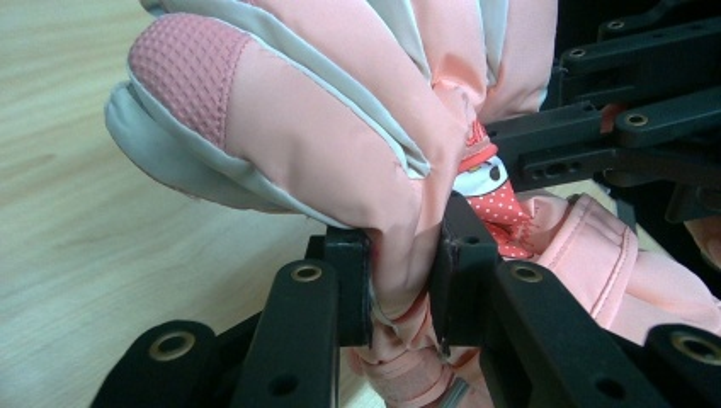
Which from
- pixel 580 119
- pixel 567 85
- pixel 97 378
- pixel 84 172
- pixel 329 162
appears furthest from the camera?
pixel 84 172

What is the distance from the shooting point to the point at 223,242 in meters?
0.236

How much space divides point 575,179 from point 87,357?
0.762 ft

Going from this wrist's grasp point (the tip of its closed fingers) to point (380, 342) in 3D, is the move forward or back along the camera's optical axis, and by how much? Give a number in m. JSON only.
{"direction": "back", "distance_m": 0.021}

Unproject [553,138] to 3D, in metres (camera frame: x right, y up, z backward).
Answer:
(0.052, 0.018, -0.099)

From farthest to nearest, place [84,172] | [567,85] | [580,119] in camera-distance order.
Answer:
[84,172], [567,85], [580,119]

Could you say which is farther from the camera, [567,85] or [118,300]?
[118,300]

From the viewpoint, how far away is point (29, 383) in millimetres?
174

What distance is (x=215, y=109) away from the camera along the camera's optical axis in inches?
2.61

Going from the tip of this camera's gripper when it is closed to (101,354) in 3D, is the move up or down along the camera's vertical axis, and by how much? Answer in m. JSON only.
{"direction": "down", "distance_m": 0.069}

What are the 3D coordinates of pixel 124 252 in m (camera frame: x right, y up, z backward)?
(-0.137, -0.028, -0.214)

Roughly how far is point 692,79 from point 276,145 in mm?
142

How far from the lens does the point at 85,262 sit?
0.205 meters

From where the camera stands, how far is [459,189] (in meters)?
0.092

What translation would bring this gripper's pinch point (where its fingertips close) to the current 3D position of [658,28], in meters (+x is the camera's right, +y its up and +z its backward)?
(0.096, 0.070, -0.016)

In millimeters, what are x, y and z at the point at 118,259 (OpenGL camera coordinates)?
(-140, -32, -211)

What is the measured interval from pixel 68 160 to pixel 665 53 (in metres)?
0.303

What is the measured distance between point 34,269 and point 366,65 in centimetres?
22.3

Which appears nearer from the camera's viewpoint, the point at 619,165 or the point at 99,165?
the point at 619,165

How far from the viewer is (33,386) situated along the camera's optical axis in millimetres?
174

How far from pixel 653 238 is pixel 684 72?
0.335 m

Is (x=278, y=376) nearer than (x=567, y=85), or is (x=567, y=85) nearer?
(x=278, y=376)

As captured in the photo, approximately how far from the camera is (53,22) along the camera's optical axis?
27.2cm

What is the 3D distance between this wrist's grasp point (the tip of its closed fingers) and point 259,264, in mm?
147

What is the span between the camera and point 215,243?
9.19 inches

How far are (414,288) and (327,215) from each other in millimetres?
28

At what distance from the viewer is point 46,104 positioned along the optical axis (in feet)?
0.790
